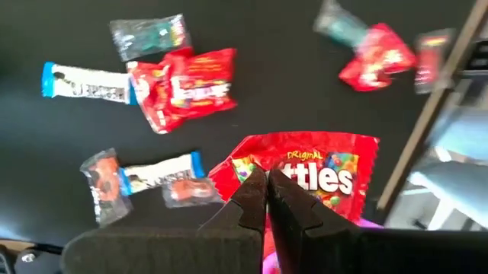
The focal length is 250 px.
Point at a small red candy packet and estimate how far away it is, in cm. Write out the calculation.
Position in the image: (181, 84)
Opposite edges: (137, 100), (231, 75)
Size in pixels = √((231 − 137)² + (100 − 75)²) = 97 px
True size ≈ 10.5 cm
Distance from the camera = focal length × true size ÷ size in pixels = 250 × 10.5 ÷ 97 = 27.1 cm
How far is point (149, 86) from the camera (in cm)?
25.6
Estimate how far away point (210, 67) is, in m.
0.257
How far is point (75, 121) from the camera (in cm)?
26.3
